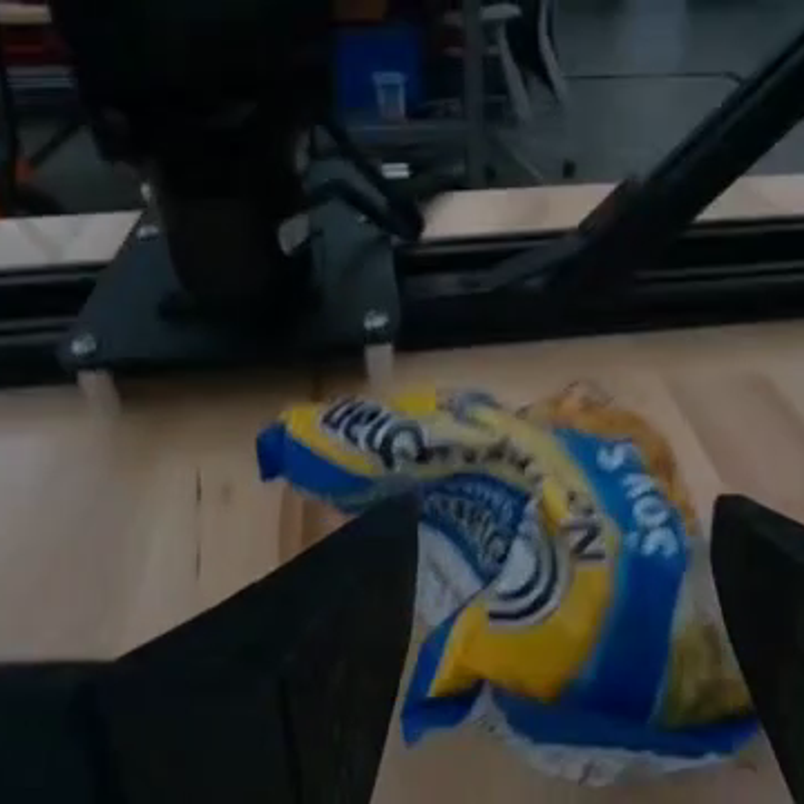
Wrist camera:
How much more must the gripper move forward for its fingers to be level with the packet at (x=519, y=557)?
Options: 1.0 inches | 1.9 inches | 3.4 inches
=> 1.0 inches
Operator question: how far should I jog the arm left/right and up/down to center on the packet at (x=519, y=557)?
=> Left 0.4 inches, down 0.8 inches
